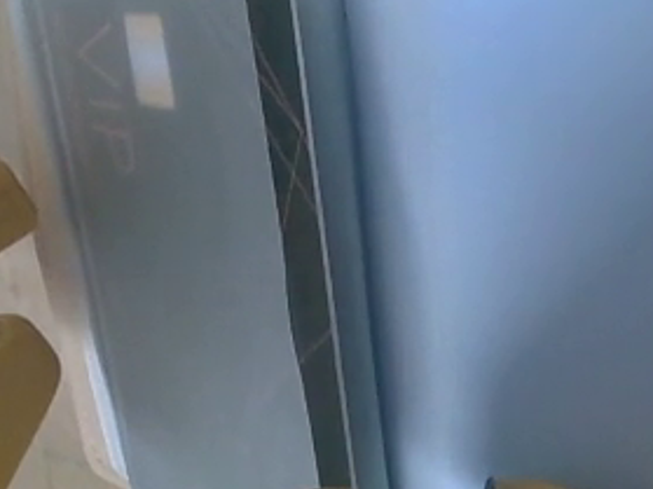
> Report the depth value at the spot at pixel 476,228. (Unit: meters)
0.089 meters
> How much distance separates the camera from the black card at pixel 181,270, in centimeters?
11.9 centimeters
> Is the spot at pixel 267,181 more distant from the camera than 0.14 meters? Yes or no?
no
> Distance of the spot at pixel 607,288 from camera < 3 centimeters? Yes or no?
no
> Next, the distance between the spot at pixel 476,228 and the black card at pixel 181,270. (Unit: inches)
1.7 inches
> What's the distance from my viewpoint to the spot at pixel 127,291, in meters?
0.132 meters
